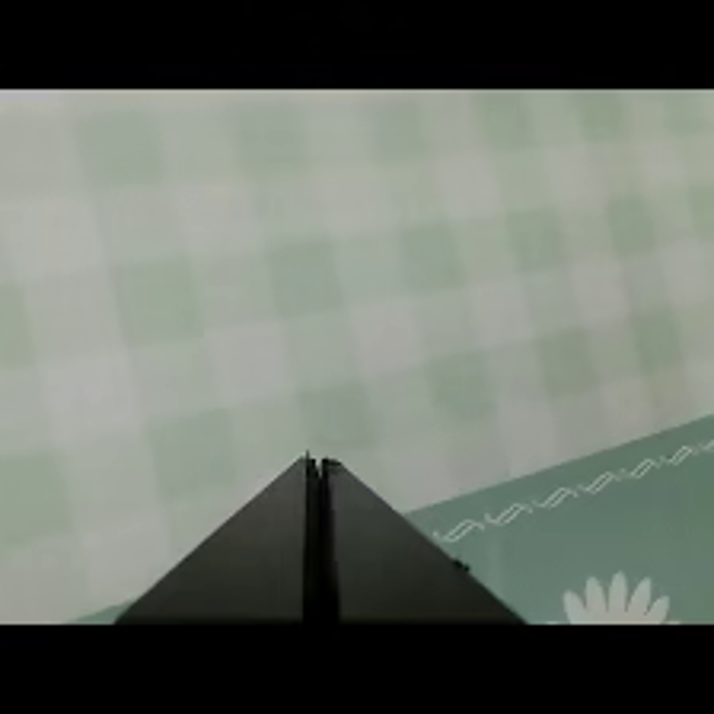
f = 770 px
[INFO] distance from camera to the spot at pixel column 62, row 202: 364 mm.
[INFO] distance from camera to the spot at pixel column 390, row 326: 429 mm.
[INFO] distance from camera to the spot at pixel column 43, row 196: 361 mm.
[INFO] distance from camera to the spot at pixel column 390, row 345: 427 mm.
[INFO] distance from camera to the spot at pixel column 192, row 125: 398 mm.
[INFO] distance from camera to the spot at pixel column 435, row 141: 455 mm.
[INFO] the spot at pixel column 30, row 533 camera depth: 338 mm.
